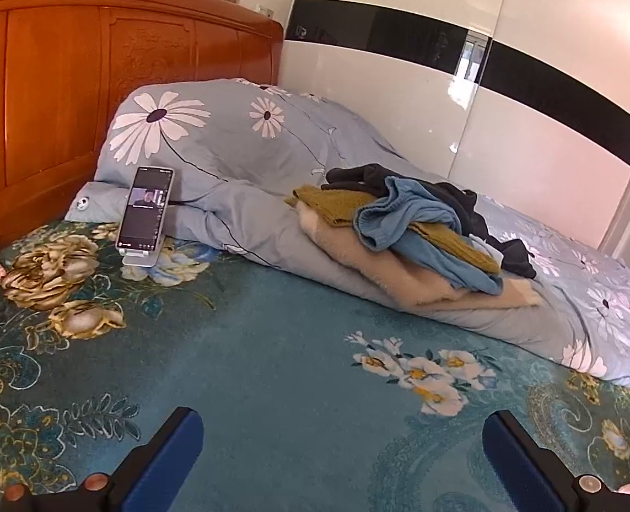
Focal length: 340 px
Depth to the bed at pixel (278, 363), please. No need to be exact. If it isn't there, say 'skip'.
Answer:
approx. 40 cm
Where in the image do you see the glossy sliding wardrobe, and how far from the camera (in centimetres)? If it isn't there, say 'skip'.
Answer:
(444, 87), 140 cm
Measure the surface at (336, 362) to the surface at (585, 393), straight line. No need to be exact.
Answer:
approx. 45 cm
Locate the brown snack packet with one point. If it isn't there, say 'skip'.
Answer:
skip
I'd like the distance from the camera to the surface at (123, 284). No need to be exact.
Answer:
approx. 47 cm
